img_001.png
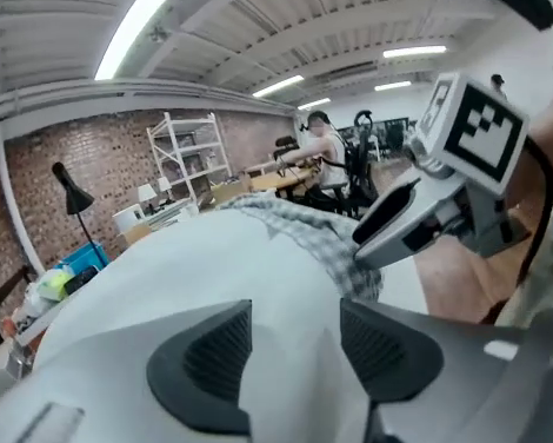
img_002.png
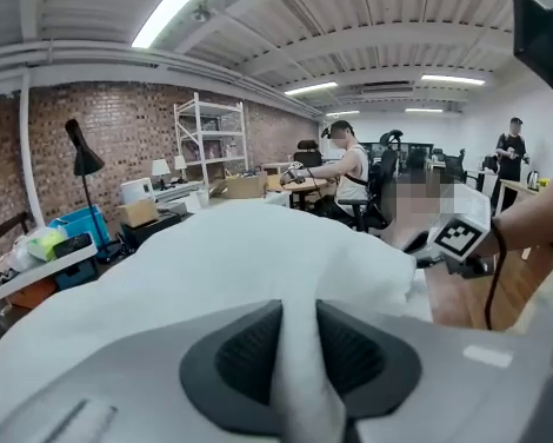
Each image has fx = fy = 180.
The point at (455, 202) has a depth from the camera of 0.17 meters.
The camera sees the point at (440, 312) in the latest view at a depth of 1.00 meters.
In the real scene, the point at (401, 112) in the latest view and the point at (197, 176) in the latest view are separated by 6.05 meters, point to point.
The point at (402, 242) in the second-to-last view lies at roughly 0.13 meters from the camera.
